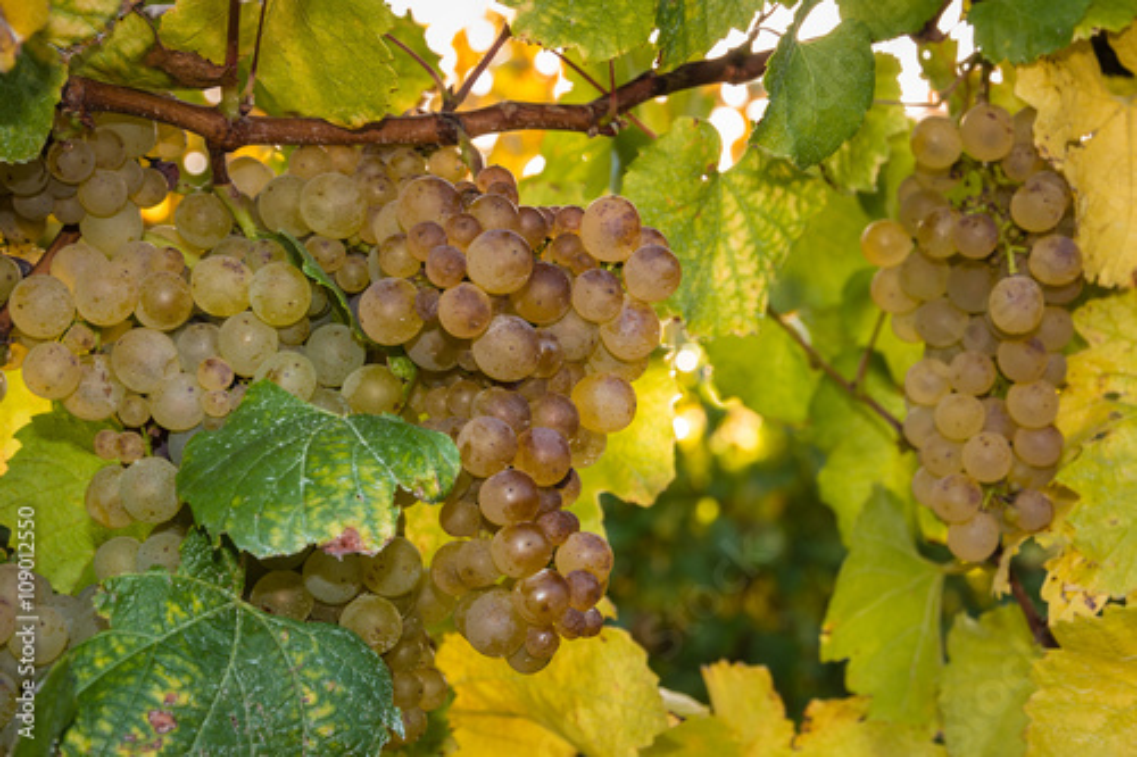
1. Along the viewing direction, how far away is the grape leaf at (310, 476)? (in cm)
31.9
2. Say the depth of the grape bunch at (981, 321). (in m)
0.441
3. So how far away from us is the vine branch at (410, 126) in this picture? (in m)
0.382
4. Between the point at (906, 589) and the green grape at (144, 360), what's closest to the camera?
green grape at (144, 360)
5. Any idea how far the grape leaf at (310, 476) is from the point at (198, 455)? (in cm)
2.7
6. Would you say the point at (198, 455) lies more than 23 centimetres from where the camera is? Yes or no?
yes
